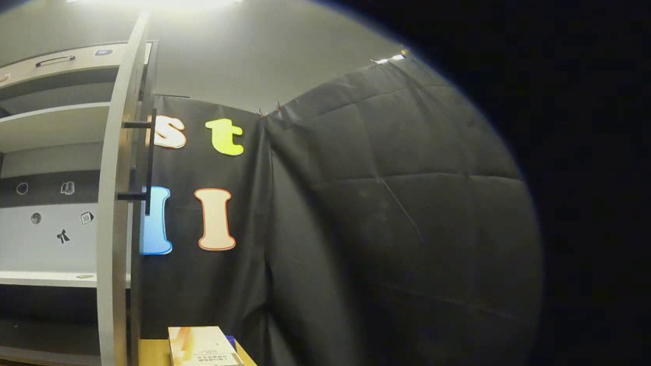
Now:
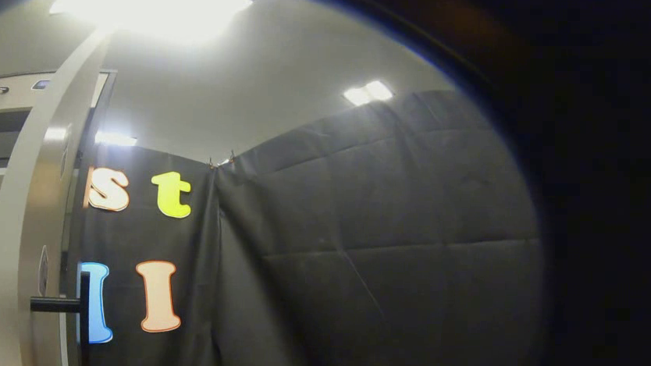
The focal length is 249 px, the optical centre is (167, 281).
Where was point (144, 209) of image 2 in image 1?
[200, 147]
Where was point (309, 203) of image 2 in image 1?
[344, 139]
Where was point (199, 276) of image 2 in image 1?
[253, 207]
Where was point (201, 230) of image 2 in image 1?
[255, 168]
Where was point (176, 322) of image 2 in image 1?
[231, 243]
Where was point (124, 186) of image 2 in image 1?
[181, 130]
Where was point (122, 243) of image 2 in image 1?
[182, 174]
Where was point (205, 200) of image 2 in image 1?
[257, 143]
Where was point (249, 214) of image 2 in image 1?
[296, 152]
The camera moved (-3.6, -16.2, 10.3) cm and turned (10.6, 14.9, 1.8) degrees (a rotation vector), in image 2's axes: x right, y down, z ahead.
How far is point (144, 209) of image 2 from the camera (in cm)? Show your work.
In image 1: (200, 147)
Lens distortion: too large to triangulate
Depth by eye: about 93.9 cm
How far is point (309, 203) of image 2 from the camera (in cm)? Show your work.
In image 1: (344, 139)
Lens distortion: too large to triangulate
Depth by eye: about 66.2 cm
